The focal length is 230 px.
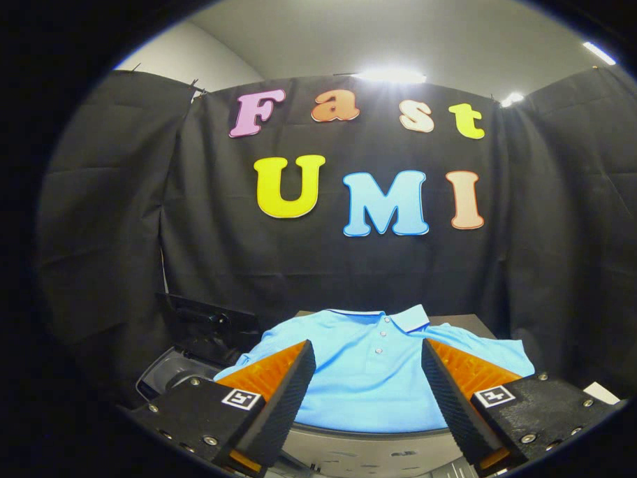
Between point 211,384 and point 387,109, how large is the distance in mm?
1178

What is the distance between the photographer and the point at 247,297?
98.8 centimetres

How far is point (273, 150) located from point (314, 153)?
0.197m

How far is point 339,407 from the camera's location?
175 millimetres

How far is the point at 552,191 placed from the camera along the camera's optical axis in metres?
0.495

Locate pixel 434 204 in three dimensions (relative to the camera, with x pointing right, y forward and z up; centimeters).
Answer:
(47.2, 84.7, 17.1)

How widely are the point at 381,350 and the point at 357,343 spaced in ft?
0.120

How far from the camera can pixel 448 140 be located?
83.3 cm

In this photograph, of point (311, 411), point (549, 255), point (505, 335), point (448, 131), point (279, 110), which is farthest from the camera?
point (279, 110)

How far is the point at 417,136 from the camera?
865mm

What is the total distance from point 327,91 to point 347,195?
66.2cm

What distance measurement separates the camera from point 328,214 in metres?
0.962

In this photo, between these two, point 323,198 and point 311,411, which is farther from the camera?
point 323,198

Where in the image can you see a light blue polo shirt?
[373, 372]

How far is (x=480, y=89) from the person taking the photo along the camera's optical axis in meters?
0.814

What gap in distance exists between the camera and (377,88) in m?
0.892

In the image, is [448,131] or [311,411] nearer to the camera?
[311,411]

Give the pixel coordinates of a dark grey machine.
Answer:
(174,372)

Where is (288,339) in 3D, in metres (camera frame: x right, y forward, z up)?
(-0.052, 0.306, -0.165)
